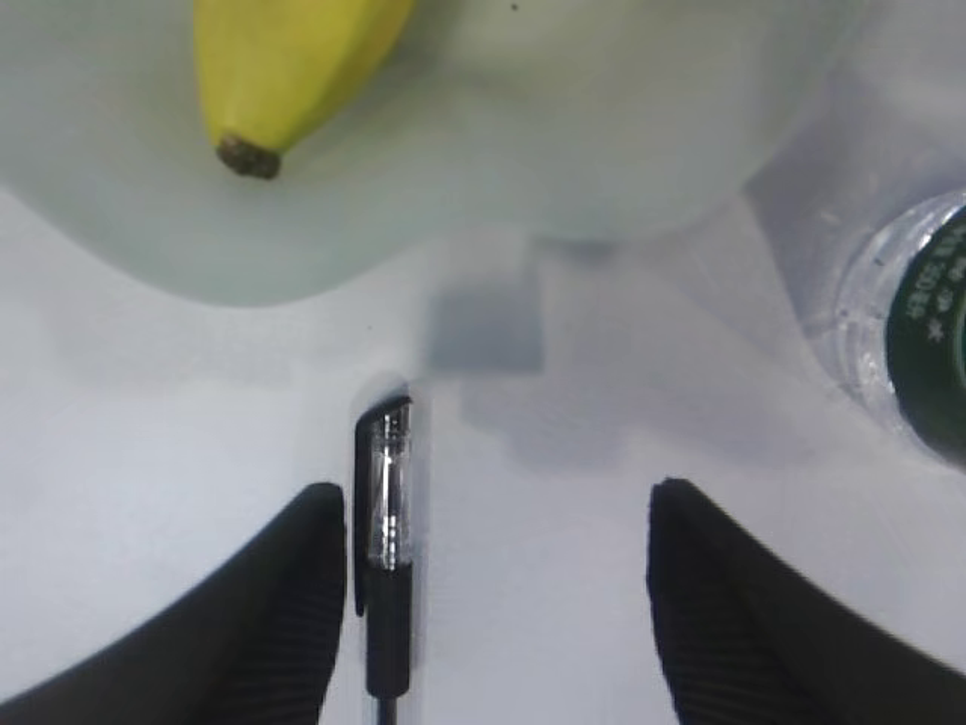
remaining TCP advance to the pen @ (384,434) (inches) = 1.8
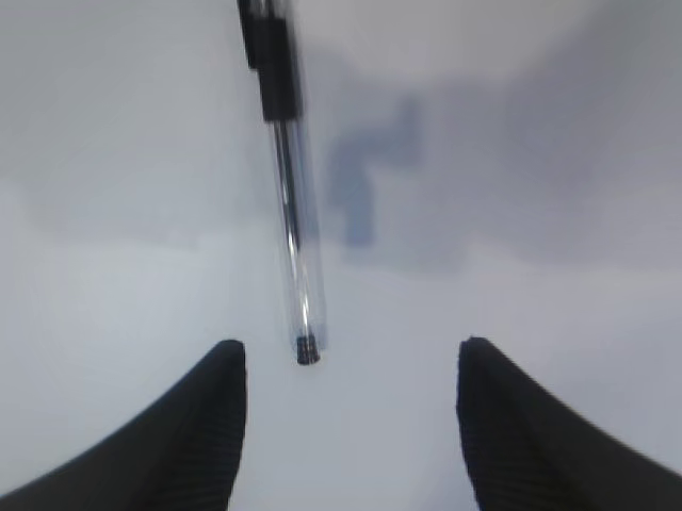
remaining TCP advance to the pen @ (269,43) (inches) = 2.5
